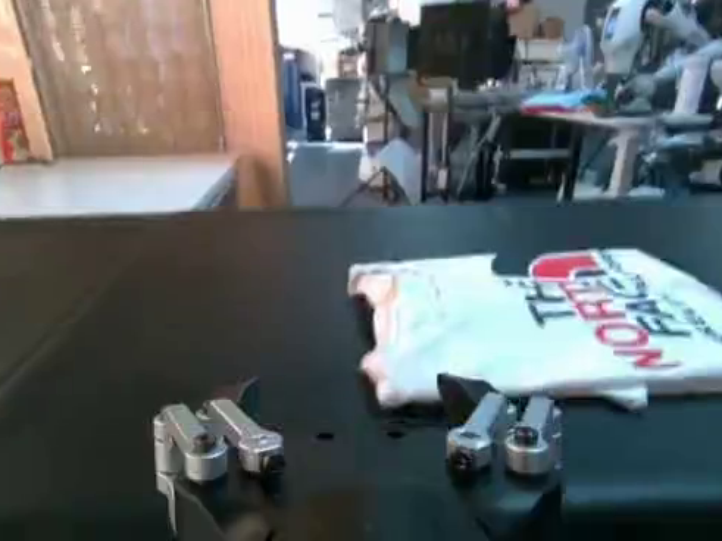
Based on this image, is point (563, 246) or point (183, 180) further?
point (183, 180)

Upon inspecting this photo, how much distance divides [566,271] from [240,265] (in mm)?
359

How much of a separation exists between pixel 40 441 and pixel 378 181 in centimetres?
411.5

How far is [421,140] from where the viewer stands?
390.0cm

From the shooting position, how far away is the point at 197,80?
55.03 inches

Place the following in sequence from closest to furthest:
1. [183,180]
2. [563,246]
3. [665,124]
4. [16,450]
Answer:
1. [16,450]
2. [563,246]
3. [183,180]
4. [665,124]

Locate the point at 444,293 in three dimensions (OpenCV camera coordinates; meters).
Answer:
(0.073, 0.020, 0.437)

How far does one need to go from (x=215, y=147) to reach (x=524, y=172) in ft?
11.204

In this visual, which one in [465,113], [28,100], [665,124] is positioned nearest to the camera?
[28,100]

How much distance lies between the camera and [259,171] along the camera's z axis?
1300 millimetres

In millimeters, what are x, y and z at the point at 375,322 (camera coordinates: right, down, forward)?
(12, 44, 411)

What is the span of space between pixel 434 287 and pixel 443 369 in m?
0.115

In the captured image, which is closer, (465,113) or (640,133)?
(640,133)

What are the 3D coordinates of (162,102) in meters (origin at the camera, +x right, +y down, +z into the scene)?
(-0.597, -0.506, 1.416)

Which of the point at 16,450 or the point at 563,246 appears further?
the point at 563,246

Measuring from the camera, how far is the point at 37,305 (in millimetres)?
491

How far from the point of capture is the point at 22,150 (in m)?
1.305

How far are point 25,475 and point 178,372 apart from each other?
0.121m

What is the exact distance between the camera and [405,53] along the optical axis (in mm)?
3439

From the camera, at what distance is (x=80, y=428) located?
32.1 centimetres

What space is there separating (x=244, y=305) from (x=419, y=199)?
356.5 centimetres

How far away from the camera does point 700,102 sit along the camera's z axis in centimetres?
194.3

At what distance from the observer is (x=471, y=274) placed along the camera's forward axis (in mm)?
482
